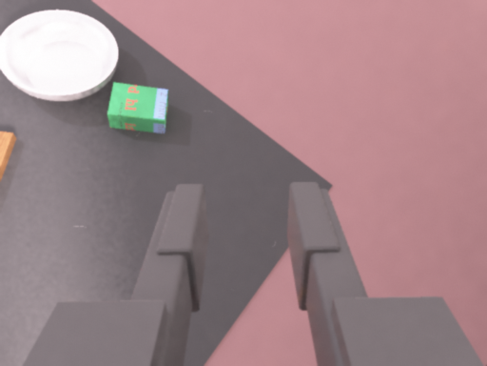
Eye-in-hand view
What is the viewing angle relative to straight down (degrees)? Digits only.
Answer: 28
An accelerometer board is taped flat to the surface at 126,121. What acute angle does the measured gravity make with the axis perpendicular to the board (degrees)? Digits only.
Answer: 90
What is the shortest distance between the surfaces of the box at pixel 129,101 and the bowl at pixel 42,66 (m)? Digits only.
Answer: 0.007
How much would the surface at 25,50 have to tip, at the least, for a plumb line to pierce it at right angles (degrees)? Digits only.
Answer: 37
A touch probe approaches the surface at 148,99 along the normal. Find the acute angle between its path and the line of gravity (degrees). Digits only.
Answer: 0
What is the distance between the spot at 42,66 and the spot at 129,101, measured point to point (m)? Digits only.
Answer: 0.112
